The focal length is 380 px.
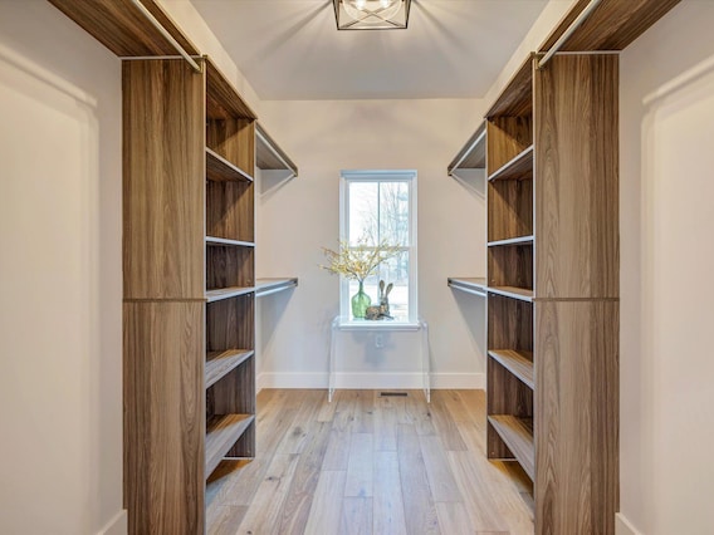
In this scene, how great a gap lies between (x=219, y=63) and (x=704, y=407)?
2.97m

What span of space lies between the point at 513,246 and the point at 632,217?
2.99ft

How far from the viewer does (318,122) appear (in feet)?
11.3

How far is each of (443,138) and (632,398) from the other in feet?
8.51

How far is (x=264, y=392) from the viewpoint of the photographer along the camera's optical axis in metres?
3.40

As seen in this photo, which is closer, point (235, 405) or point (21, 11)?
point (21, 11)

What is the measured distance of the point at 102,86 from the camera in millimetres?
1489

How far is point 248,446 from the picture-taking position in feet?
7.47

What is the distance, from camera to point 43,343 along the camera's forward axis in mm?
1234

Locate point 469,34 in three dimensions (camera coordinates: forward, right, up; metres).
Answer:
(2.44, 0.72, 1.49)

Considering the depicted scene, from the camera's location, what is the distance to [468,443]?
244 cm

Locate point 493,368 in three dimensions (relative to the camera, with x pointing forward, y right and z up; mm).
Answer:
(2264, 807, -598)

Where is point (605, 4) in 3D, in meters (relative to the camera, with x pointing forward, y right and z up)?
(1.28, 0.83, 0.88)

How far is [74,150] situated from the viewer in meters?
1.36

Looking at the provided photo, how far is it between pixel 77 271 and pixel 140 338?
0.36 meters

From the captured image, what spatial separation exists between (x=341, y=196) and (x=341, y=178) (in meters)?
0.16

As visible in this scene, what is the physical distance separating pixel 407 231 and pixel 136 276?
246 cm

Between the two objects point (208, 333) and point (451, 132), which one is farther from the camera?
point (451, 132)

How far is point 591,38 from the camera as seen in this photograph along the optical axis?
4.82ft

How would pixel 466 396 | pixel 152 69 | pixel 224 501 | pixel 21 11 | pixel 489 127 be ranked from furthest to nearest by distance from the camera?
pixel 466 396 → pixel 489 127 → pixel 224 501 → pixel 152 69 → pixel 21 11

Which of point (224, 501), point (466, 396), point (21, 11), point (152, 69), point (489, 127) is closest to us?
point (21, 11)

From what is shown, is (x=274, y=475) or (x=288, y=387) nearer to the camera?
(x=274, y=475)

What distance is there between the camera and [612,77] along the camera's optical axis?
1.56 metres
